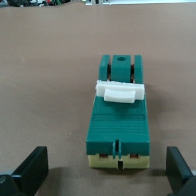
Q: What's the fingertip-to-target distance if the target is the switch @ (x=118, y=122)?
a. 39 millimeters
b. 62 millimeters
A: a
